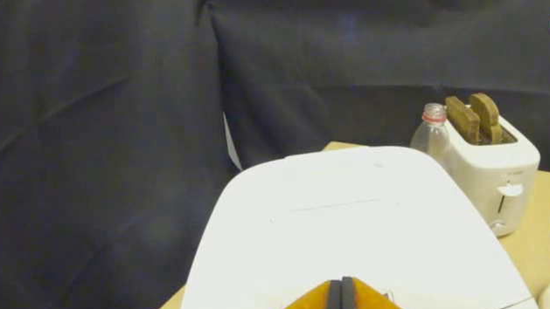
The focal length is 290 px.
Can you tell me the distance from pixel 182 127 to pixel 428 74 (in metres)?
0.680

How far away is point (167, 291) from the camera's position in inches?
31.11

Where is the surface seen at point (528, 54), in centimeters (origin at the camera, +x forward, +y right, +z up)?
(38.7, 53.4, 26.9)

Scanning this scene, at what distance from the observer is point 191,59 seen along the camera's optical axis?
0.766 metres

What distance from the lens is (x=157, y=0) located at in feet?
2.073

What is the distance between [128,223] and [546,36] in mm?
1184

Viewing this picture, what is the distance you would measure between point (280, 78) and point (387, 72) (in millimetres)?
300

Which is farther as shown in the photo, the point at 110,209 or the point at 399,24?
the point at 110,209

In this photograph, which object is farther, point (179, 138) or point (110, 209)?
point (179, 138)

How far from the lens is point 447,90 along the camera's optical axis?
54.5 cm

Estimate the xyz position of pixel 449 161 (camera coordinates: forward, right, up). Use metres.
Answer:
(0.356, 0.257, -0.009)

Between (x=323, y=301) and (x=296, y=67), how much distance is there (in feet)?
2.281

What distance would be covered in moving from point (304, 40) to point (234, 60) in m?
0.243

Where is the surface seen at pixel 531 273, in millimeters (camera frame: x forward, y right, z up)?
(248, 370, -208)

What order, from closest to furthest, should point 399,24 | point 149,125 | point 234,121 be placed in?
point 399,24 → point 149,125 → point 234,121

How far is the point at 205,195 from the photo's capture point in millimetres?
885

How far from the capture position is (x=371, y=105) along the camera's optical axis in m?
0.667

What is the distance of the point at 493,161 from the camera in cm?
28.8

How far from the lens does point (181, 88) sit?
76.6 cm

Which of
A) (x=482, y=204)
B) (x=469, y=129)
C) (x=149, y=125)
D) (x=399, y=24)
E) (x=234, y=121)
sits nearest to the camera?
(x=482, y=204)

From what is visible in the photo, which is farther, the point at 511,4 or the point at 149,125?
the point at 149,125

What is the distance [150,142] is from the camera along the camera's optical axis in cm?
73.1

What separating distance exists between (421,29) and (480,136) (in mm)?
329
